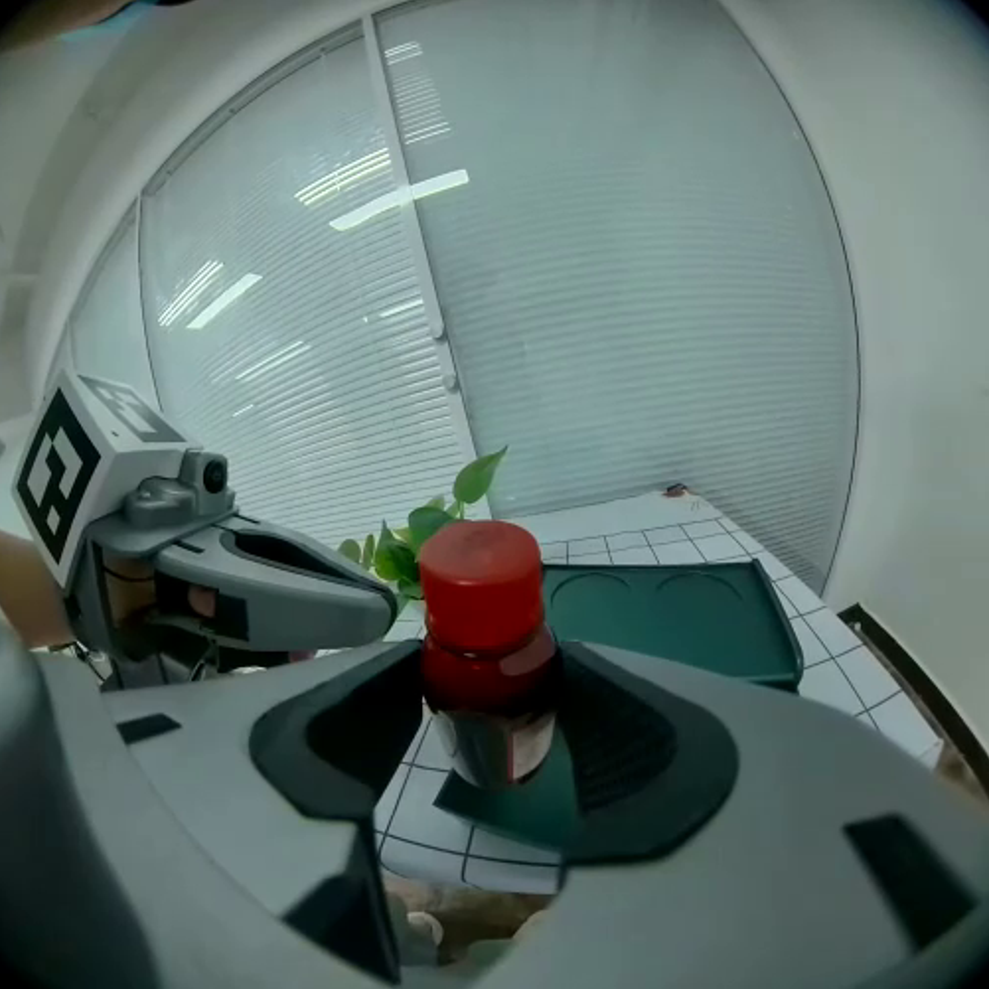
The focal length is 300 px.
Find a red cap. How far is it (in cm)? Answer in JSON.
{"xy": [480, 567], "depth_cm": 8.0}
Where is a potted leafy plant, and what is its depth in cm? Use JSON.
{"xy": [389, 553], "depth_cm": 34.2}
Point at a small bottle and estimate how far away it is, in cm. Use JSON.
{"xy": [490, 676], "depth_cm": 8.4}
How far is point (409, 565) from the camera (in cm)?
33.4
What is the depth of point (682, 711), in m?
0.051
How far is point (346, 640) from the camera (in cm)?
12.0
